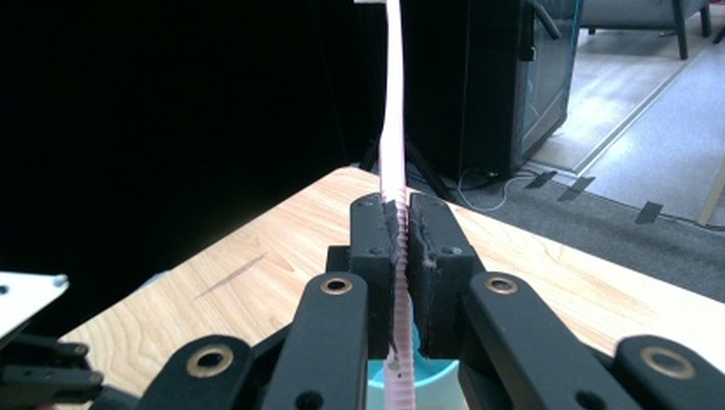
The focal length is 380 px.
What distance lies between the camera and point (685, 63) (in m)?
2.354

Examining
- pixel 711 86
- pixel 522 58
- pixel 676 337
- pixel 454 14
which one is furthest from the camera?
pixel 711 86

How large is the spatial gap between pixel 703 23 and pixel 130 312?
4.050 metres

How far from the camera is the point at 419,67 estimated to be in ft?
4.325

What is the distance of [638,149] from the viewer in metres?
1.663

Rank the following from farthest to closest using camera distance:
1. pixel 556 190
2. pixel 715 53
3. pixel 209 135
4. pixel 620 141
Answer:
pixel 715 53 > pixel 620 141 > pixel 556 190 > pixel 209 135

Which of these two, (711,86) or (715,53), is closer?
(711,86)

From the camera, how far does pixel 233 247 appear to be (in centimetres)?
46.6

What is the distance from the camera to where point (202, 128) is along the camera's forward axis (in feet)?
3.190

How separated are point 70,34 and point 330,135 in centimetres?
74.6

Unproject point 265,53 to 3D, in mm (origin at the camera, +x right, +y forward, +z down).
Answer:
(-265, 1040, -414)

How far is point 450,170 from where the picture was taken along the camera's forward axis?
1520 millimetres

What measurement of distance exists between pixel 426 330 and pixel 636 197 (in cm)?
167.5

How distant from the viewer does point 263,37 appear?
3.357ft

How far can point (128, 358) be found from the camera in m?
0.356

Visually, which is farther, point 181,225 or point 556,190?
point 556,190

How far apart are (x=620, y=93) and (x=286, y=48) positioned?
2011 mm

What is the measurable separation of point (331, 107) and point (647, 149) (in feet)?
4.613

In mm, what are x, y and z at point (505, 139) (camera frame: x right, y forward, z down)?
(545, 1447, -251)

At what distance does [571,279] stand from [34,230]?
3.153ft

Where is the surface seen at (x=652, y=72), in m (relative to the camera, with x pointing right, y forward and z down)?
(1.798, 2.331, -0.821)

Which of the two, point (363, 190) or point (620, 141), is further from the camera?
point (620, 141)

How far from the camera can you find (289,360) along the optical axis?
5.4 centimetres
